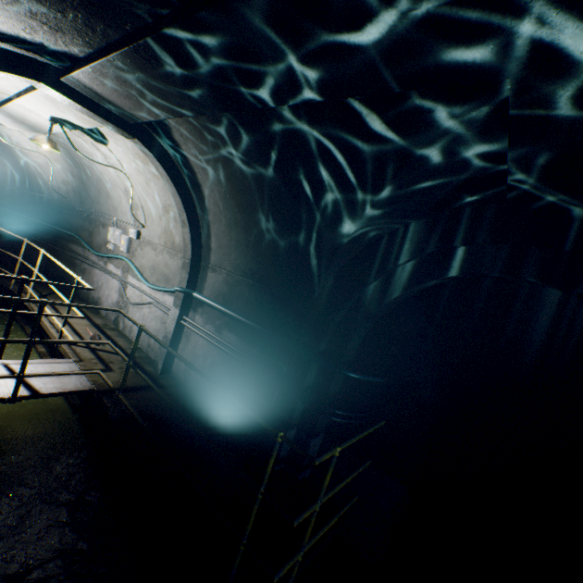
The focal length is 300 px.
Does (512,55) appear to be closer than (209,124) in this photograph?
Yes

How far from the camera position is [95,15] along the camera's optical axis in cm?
216

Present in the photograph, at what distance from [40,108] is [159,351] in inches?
175

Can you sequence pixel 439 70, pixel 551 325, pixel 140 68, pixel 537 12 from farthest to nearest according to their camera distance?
pixel 551 325, pixel 140 68, pixel 439 70, pixel 537 12

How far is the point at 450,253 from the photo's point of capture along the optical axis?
324cm

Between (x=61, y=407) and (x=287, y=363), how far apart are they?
406cm

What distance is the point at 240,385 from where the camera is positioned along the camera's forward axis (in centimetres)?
462

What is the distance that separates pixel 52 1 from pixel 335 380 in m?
4.29

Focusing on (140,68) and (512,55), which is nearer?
(512,55)

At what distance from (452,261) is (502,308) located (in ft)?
2.34

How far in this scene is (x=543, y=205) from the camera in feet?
8.25

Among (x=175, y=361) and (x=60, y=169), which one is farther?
(x=60, y=169)

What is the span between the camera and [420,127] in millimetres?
2075

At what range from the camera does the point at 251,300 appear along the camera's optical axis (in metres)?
4.69

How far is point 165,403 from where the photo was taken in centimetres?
463

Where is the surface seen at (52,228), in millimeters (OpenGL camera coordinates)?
(-7409, 1949, -9206)

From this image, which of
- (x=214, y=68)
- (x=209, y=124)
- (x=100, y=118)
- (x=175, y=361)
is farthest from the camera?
(x=175, y=361)

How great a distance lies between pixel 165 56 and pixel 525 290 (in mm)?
3919

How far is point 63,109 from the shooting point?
4.41 meters

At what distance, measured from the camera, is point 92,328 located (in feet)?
21.5

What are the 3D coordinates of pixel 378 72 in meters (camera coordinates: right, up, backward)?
(0.50, 1.26, -1.70)

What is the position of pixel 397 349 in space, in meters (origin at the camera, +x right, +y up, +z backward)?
(1.33, -0.73, -3.71)

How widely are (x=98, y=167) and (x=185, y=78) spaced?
5918 millimetres
